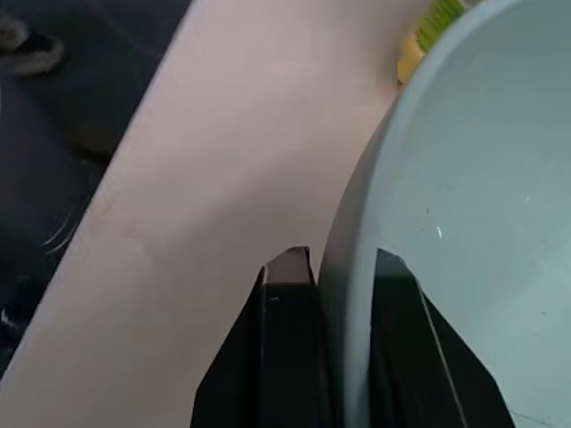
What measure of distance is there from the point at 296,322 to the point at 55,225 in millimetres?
393

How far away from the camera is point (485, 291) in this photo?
132mm

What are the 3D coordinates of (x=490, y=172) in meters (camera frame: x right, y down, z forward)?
(0.048, -0.010, 0.126)

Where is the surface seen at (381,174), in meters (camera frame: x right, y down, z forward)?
(0.012, -0.005, 0.070)

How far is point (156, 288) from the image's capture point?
201mm

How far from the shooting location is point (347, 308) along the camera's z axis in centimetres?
6.7

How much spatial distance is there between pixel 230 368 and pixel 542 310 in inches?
3.93

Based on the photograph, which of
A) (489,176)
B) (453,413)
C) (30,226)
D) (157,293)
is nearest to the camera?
(453,413)

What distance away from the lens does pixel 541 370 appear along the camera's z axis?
13.4 centimetres

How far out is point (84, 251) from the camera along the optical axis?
0.657ft

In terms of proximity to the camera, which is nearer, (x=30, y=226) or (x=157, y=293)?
(x=157, y=293)

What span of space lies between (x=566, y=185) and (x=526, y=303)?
0.032 metres

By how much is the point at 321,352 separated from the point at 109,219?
0.160m

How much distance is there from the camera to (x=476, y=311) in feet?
0.432

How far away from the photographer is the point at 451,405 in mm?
60

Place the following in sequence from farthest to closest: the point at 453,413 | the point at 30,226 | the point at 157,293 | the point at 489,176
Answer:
the point at 30,226
the point at 157,293
the point at 489,176
the point at 453,413

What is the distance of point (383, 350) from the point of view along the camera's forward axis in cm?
6.5

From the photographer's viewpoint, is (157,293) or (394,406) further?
(157,293)

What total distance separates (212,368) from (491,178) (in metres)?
0.086

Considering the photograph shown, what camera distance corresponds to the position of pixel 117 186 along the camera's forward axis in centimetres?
21.4

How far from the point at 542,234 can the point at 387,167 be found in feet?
0.280

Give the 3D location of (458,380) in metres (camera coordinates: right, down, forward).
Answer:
(0.021, 0.020, 0.064)

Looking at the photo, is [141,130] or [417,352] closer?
[417,352]
